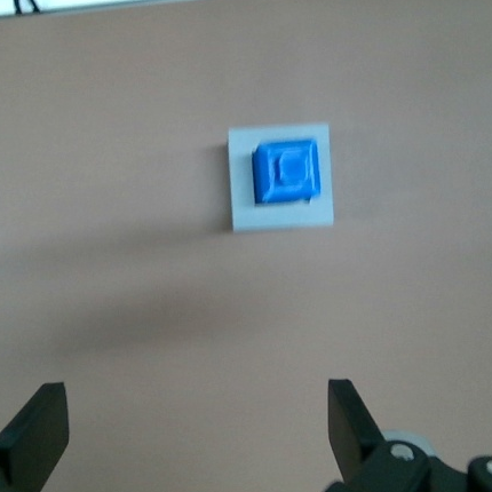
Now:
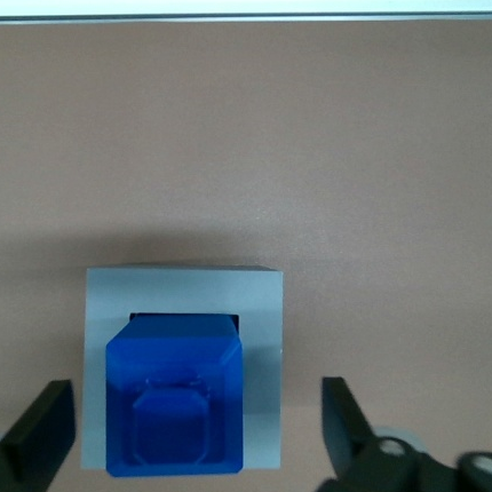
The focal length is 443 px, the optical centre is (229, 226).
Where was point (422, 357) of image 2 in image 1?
[410, 184]
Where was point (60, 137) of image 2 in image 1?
[185, 67]
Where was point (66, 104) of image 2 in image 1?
[187, 47]
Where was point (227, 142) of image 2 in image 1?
[285, 63]
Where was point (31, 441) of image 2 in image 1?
on the gripper
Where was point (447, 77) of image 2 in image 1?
[420, 11]
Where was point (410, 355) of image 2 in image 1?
[402, 183]
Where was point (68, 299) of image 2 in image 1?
[199, 162]
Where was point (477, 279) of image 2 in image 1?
[442, 136]
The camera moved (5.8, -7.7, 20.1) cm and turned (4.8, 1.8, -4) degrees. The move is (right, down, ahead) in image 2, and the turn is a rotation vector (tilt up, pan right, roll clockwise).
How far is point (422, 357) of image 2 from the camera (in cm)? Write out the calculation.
Same point in image 1: (410, 184)
Lens distortion: small
With the camera's turn undone = (410, 184) rotated by (-4.8, -1.8, 4) degrees = (395, 234)
Shift in y = 234 - 357 = -123 px
Pixels from centre = 234 - 226 = 8 px
Depth = (focal length × move down - pixels from centre × move ahead) / shift = (443 × (-7.7) - 8 × 20.1) / (-123) = (-3411.1 - 160.8) / (-123) = -3571.9 / (-123) = 29.0 cm
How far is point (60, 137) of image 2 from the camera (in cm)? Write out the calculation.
Same point in image 1: (185, 67)
Lens distortion: small
With the camera's turn undone = (185, 67) rotated by (-4.8, -1.8, 4) degrees = (182, 104)
Shift in x = 182 - 60 = 122 px
Pixels from centre = 182 - 229 = -47 px
Depth = (focal length × move right - pixels from centre × move ahead) / shift = (443 × 5.8 - (-47) × 20.1) / 122 = (2569.4 - (-944.7)) / 122 = 3514.1 / 122 = 28.8 cm
